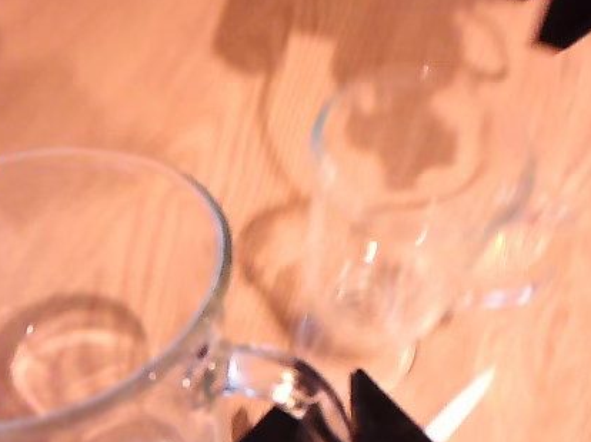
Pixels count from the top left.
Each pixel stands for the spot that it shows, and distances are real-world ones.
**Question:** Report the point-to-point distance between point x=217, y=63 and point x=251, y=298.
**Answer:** Around 15.4 centimeters.

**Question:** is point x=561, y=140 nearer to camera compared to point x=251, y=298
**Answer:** no

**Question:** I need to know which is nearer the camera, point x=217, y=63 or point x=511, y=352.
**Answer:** That would be point x=511, y=352.

